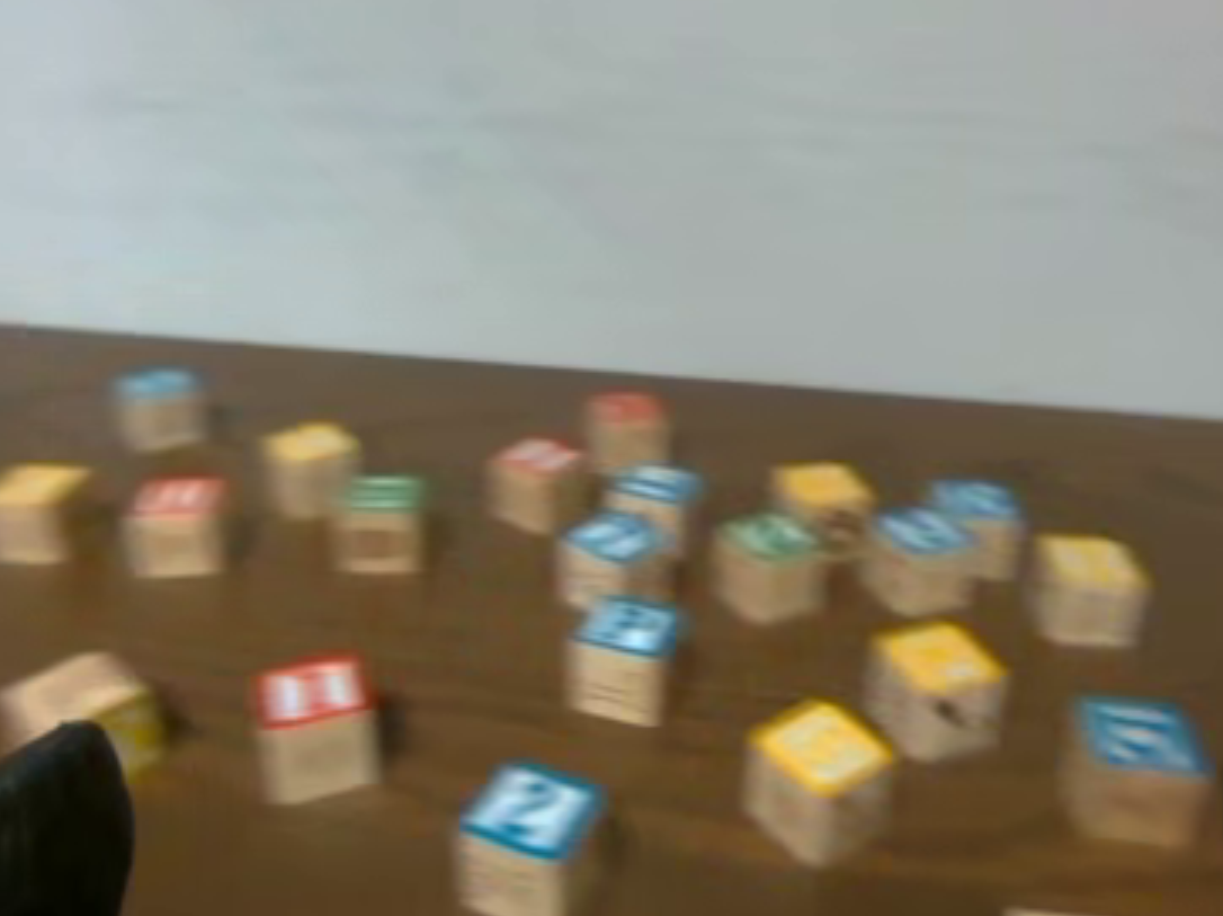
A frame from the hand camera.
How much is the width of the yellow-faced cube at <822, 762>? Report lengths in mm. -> 47 millimetres
